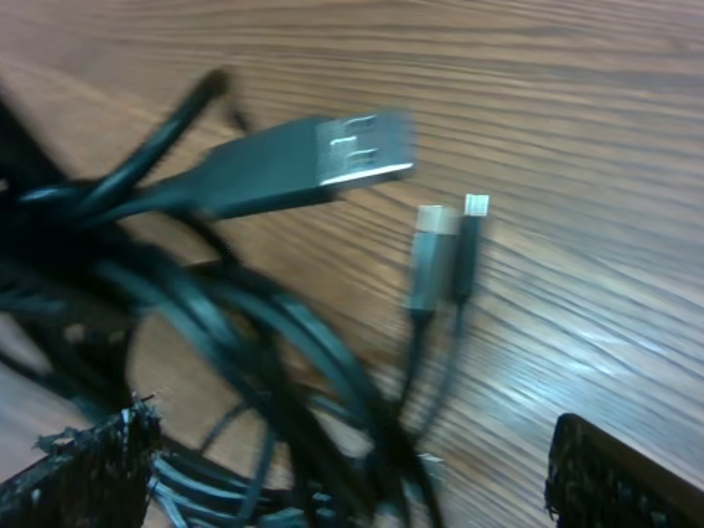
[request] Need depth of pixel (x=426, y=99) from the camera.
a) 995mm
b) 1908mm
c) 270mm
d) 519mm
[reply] c
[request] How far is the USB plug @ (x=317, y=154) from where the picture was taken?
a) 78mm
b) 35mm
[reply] a
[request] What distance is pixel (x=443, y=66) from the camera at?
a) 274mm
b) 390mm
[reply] a
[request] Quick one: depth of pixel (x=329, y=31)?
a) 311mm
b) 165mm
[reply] a
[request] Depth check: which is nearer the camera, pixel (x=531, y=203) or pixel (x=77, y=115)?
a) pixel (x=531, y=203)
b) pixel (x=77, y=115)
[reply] a
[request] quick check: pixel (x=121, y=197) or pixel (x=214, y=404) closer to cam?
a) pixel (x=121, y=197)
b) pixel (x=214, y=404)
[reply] a
